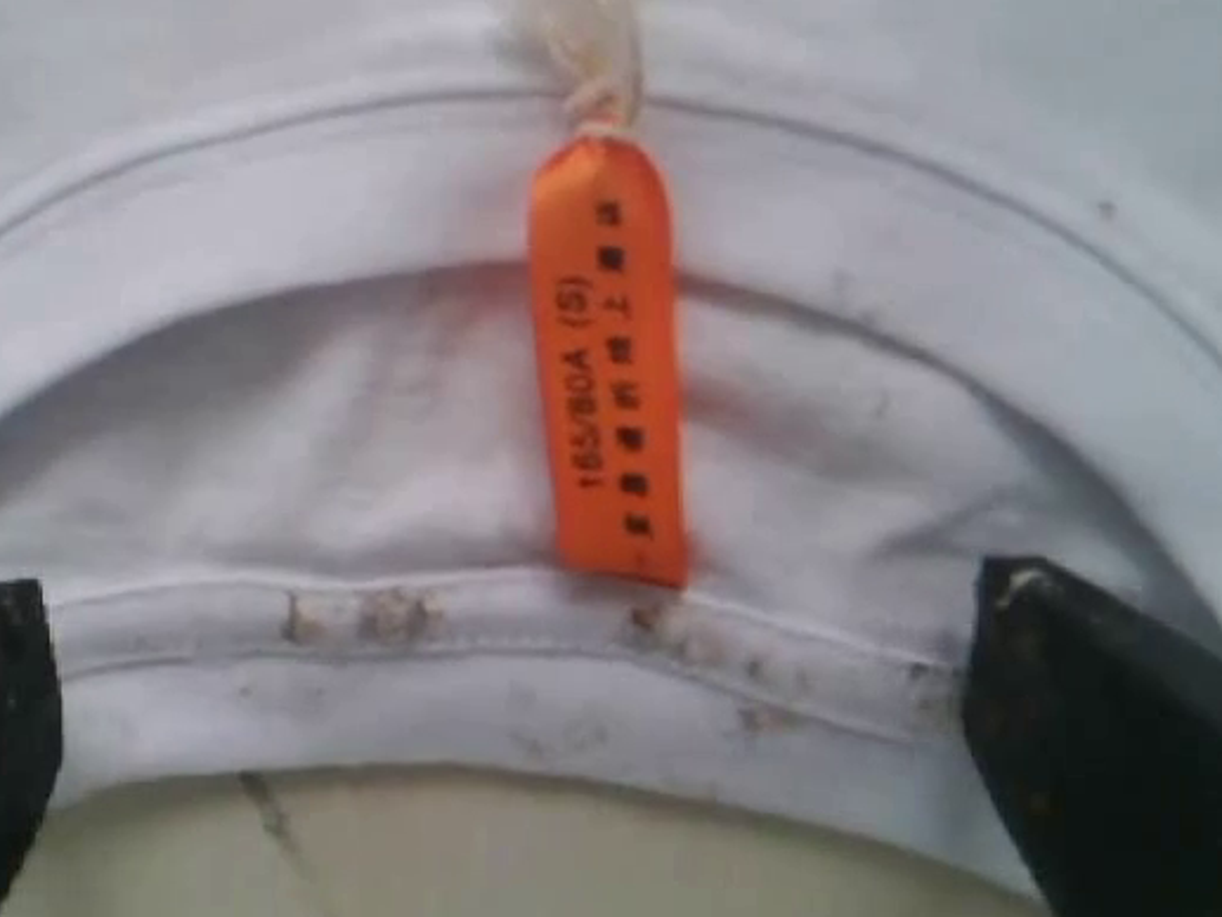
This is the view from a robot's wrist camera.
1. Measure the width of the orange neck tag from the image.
1.4 cm.
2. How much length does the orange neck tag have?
4.8 cm.
